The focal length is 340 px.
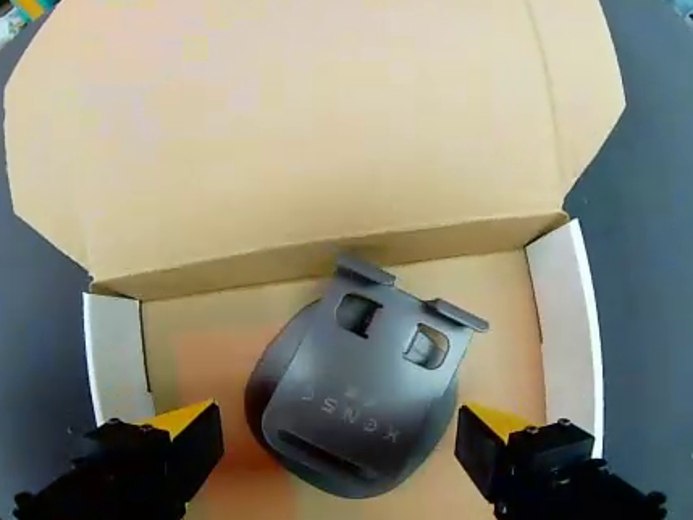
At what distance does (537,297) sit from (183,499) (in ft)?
0.492

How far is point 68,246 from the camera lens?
0.099 metres

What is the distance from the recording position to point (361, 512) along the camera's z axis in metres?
0.119

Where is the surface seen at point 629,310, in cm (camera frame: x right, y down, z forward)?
(15.0, 2.3, 13.3)

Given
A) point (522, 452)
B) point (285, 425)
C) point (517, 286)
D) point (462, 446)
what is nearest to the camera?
point (522, 452)

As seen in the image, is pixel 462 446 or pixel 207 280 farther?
pixel 207 280

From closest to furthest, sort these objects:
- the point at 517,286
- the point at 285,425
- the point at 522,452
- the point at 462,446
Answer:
the point at 522,452 < the point at 462,446 < the point at 285,425 < the point at 517,286

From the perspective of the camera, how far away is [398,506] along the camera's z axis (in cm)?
11.9

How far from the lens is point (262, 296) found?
14.1 centimetres

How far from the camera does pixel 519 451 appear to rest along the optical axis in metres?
0.061

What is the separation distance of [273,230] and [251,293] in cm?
4.8

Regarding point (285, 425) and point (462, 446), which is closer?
point (462, 446)

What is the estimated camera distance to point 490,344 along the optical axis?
0.132m

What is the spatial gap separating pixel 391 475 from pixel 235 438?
69 millimetres

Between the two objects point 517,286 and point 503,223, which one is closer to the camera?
point 503,223

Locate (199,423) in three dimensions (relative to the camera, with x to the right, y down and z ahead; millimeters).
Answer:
(-44, 48, 86)

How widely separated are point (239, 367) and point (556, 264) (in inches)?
5.35

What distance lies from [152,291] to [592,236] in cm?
21.2

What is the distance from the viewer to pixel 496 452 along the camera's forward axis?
0.228 feet

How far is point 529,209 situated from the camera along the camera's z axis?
0.103 meters

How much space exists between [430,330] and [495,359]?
40 mm

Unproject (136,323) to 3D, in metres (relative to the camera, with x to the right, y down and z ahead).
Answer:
(-0.098, 0.028, 0.136)

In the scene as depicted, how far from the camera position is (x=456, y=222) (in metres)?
0.106
